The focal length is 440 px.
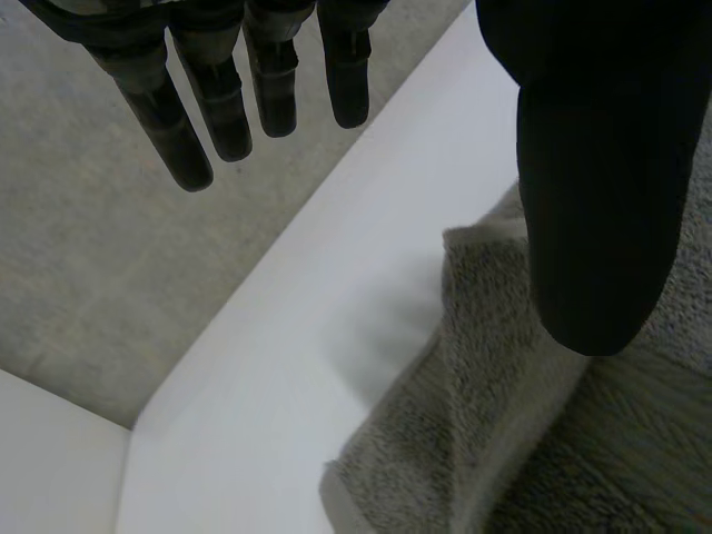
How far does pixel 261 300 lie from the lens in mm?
488

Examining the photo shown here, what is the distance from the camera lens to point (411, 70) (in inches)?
24.79

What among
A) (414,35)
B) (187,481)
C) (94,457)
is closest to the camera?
(187,481)

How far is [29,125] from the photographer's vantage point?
475 mm

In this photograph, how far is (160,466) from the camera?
41.2 centimetres

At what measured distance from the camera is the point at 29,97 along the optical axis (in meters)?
0.470

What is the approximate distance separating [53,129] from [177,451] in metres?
0.377

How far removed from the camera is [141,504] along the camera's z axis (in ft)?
1.295

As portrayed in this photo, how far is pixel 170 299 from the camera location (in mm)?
567

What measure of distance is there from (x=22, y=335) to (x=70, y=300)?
2.54 inches

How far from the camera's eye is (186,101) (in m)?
0.527

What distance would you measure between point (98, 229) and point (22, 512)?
0.979 feet

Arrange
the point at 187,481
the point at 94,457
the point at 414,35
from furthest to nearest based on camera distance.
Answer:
the point at 414,35, the point at 94,457, the point at 187,481

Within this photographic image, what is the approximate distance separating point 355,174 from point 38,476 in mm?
446

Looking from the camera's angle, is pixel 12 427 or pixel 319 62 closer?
pixel 12 427

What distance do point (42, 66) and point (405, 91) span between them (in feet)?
1.391

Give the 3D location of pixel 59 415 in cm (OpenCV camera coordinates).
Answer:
(-34.1, 16.6, 49.5)

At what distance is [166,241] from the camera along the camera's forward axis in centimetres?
55.2

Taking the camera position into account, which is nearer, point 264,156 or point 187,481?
point 187,481

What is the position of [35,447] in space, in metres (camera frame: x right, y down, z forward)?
(-0.320, 0.176, 0.430)

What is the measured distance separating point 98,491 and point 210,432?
164 mm

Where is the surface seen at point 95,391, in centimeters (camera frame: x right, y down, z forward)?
(-33.5, 15.4, 55.3)
